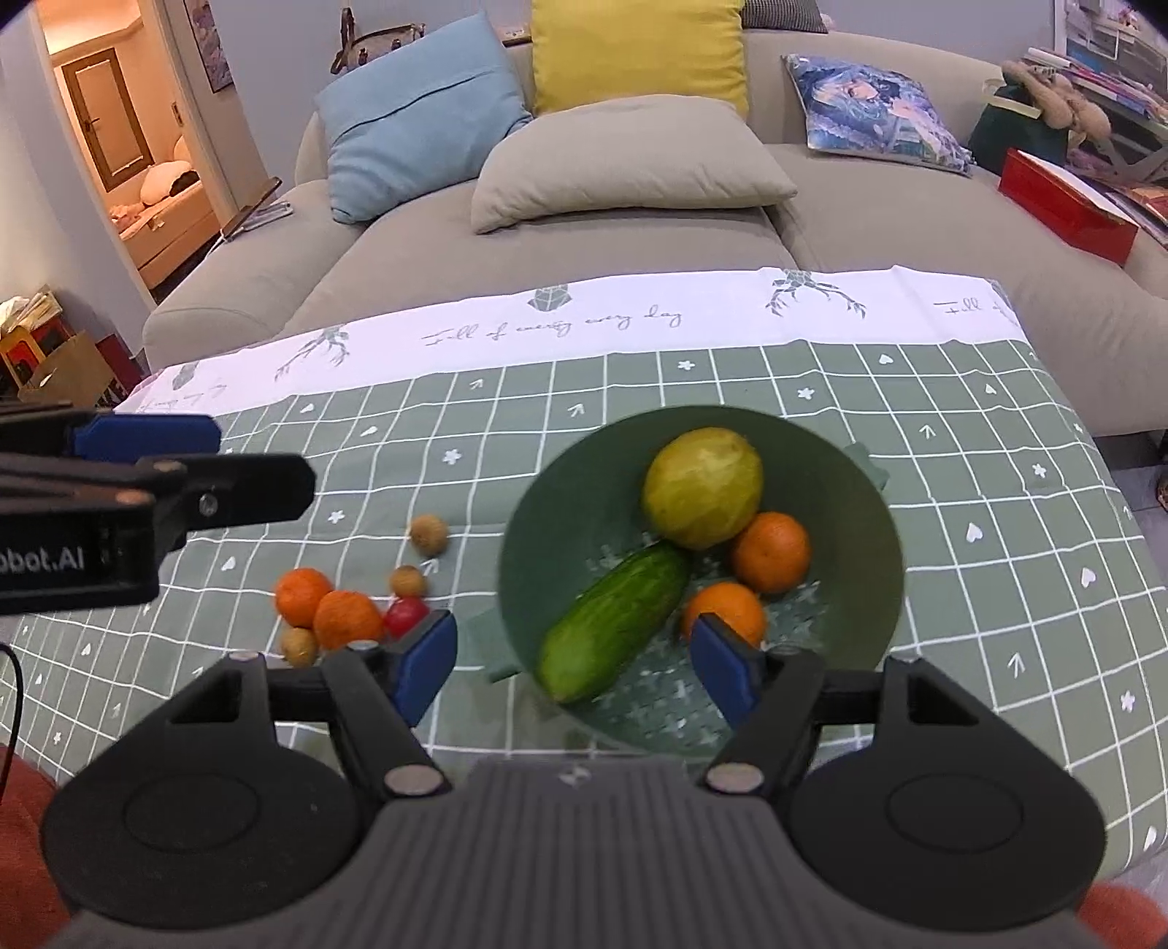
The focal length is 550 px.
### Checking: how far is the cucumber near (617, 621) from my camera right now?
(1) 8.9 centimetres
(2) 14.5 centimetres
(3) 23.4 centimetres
3

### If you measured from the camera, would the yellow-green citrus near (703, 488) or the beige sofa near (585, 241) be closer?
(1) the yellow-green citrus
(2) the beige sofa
1

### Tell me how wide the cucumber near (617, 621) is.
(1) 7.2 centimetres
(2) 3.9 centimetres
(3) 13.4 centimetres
2

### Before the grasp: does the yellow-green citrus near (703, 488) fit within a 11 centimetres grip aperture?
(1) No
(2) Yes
2

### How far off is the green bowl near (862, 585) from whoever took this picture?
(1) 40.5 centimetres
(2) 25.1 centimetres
2

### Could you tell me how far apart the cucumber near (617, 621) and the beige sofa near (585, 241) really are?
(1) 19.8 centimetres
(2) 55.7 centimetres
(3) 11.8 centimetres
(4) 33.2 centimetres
2

